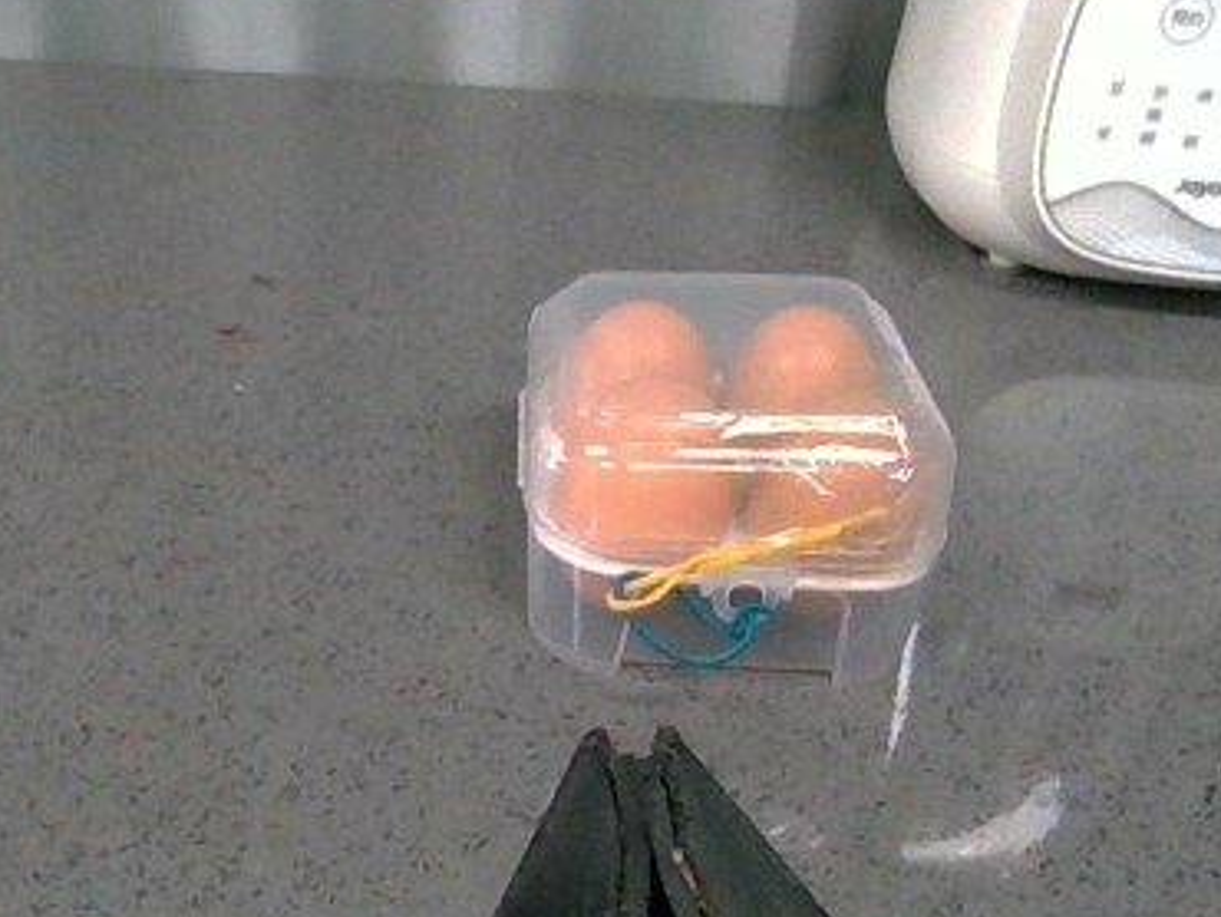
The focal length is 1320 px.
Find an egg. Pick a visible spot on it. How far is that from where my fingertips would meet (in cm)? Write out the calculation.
Where the fingertips would meet: pixel (607, 779), depth ≈ 10.2 cm
Egg: pixel (806, 357), depth ≈ 33.1 cm
Forward = object depth − fingertip depth = 33.1 − 10.2 = 22.9 cm
Right of the fingertips ≈ 7.0 cm
Down from the fingertips ≈ -5.7 cm
Distance = √(forward² + right² + down²) = √(22.9² + 7.0² + (-5.7)²) = 24.6 cm
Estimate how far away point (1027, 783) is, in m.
0.290
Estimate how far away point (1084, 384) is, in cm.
46.0
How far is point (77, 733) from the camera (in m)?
0.289
